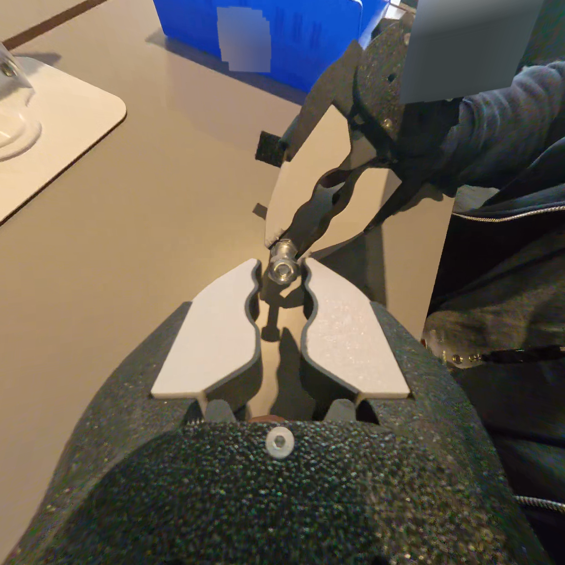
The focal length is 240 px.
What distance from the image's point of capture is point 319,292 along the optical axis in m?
0.099

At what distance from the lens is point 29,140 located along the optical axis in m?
0.241

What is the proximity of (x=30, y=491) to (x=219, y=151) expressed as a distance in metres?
0.328

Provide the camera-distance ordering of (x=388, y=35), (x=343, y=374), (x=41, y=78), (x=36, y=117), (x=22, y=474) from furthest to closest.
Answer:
(x=41, y=78) → (x=36, y=117) → (x=22, y=474) → (x=388, y=35) → (x=343, y=374)

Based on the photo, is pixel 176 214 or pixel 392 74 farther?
pixel 176 214

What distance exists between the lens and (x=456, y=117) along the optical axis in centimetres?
14.9

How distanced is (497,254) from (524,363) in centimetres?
12.4

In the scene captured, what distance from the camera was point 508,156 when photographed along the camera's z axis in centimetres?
25.8

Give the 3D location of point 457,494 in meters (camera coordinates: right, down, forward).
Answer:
(0.031, 0.038, 0.042)

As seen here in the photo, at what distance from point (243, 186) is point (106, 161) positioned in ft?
0.483

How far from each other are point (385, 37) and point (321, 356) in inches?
6.76

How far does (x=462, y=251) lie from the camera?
0.285 m

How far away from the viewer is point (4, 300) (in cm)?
19.3

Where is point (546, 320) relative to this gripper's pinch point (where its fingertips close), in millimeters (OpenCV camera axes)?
(213, 42, 47)

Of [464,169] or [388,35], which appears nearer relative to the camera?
[388,35]

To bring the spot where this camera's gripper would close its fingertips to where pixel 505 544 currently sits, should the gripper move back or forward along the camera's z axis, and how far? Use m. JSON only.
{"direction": "back", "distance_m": 0.105}

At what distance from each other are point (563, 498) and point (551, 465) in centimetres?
1.6

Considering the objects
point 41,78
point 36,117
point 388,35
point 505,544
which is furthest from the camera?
point 41,78

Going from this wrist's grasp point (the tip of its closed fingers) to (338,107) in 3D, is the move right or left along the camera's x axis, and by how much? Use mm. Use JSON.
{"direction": "right", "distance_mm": 34}

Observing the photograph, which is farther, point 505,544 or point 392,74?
point 392,74

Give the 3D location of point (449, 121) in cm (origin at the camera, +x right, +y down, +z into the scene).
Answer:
(10.5, -10.1, 14.9)

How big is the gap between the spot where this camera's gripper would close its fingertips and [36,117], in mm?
330

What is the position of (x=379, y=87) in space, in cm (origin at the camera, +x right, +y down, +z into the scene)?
(5.5, -11.1, 13.5)

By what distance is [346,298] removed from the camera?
95 mm

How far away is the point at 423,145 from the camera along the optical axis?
0.150 m

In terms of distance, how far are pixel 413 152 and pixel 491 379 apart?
201mm

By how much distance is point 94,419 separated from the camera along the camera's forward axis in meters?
0.056
